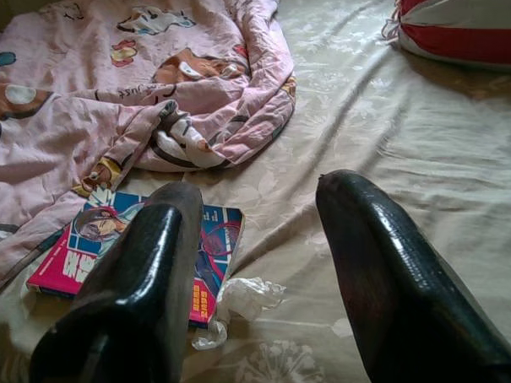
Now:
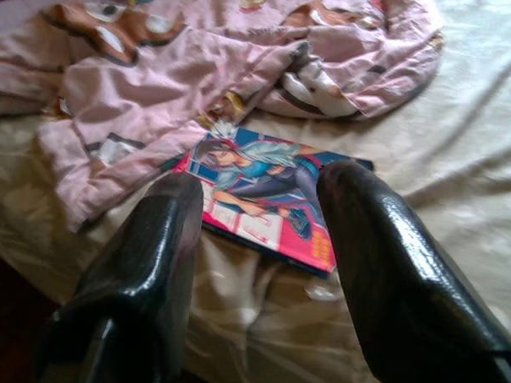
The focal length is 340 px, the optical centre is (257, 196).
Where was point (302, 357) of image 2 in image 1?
out of view
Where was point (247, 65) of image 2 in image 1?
[119, 129]
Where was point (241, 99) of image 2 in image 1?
[116, 164]
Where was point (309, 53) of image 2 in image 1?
[177, 110]
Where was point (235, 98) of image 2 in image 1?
[110, 163]
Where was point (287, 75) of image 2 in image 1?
[159, 133]
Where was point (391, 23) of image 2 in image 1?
[252, 69]
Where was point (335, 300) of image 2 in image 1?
[217, 346]
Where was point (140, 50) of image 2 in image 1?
[3, 123]
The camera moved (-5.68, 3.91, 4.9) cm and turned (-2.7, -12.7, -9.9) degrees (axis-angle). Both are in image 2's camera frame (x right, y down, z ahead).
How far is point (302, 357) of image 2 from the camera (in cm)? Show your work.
In image 1: out of view, so can't triangulate
Estimated depth ≈ 30.4 cm
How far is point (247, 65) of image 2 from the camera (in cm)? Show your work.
In image 1: (119, 129)
Lens distortion: small
Corrected for the turn = (119, 129) rotated by (2.7, 12.7, 9.9) degrees = (213, 101)
Parallax in y = 101 - 65 = 36 px
Pixels from centre = 101 - 196 = -95 px
Depth = (focal length · move down - pixels from centre · move ahead) / parallax = (340 · 3.91 - (-95) · 4.9) / 36 = (1329.4 - (-465.5)) / 36 = 1794.9 / 36 = 49.9 cm
